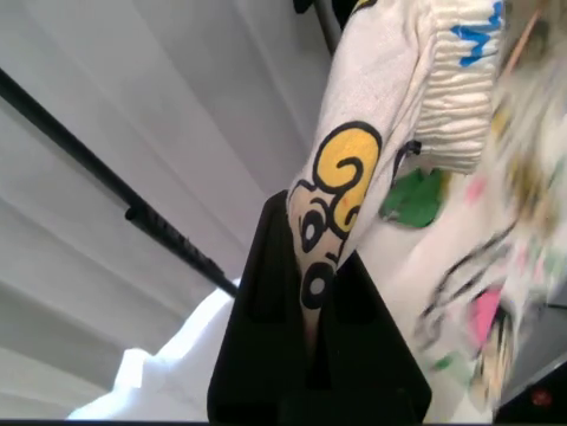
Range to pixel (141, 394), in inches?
44.9 inches
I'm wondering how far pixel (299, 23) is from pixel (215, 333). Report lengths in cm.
88.6 centimetres
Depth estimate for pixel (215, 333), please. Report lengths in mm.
1173 millimetres
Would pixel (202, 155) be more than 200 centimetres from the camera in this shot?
no
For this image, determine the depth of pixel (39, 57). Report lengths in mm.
626 millimetres
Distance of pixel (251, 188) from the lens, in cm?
99.9 centimetres
